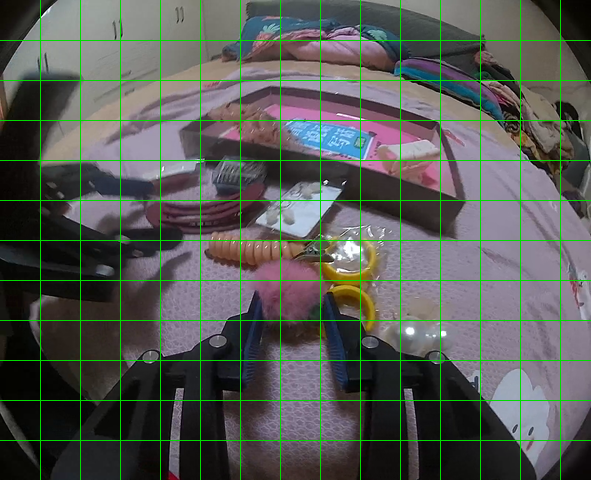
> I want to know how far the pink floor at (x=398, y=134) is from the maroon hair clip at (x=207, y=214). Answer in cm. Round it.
~30 centimetres
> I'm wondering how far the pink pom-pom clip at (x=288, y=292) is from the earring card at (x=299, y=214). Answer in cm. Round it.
6 centimetres
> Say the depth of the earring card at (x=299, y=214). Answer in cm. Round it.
16 centimetres.
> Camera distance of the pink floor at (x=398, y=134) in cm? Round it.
Estimated at 30 centimetres.
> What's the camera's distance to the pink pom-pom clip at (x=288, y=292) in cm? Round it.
Around 11 centimetres.
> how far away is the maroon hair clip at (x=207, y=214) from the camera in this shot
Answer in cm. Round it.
18 centimetres from the camera.
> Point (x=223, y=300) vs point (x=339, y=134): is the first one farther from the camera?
no
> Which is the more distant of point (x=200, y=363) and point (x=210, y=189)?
Point (x=210, y=189) lies farther out.
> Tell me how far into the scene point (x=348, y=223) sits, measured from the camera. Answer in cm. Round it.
Approximately 17 centimetres.
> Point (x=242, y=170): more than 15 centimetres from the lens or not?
yes
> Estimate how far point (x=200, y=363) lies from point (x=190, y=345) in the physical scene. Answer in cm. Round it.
6 centimetres or so.
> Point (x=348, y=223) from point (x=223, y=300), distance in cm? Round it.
About 11 centimetres, straight-line.
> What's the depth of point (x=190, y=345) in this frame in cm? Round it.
11 centimetres from the camera.
